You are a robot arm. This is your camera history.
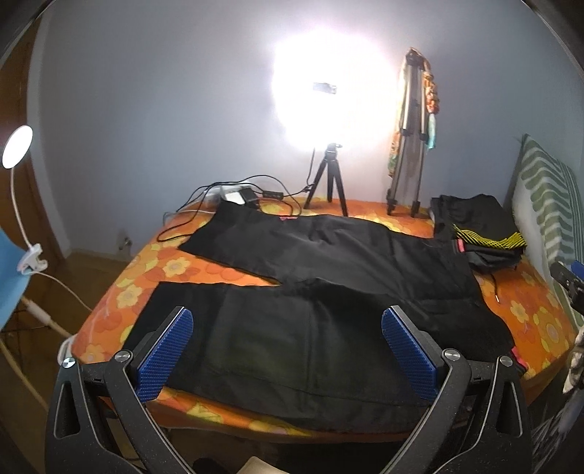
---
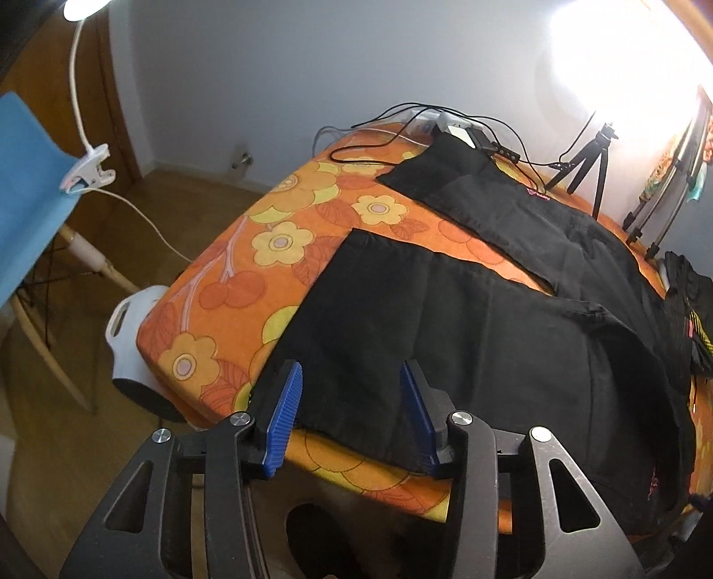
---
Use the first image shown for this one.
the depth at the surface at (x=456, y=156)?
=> around 55.4 centimetres
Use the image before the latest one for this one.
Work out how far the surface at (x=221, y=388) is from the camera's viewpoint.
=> around 21.9 centimetres
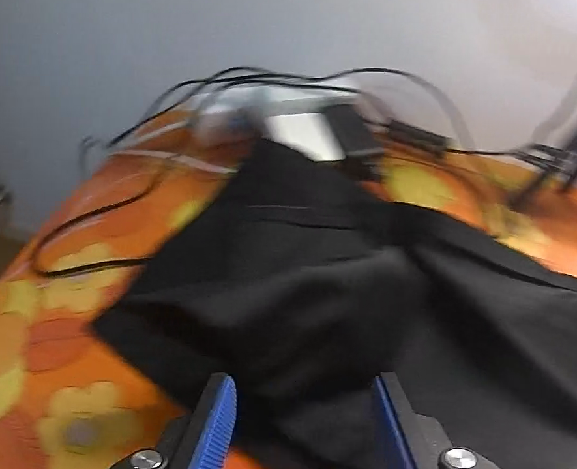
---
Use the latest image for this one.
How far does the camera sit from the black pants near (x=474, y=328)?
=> around 21.6 centimetres
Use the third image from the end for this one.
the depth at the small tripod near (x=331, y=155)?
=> around 53.5 centimetres
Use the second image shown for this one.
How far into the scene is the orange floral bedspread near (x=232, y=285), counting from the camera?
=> around 23.8 centimetres
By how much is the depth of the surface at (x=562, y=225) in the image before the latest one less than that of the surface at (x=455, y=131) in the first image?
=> 18.2 centimetres
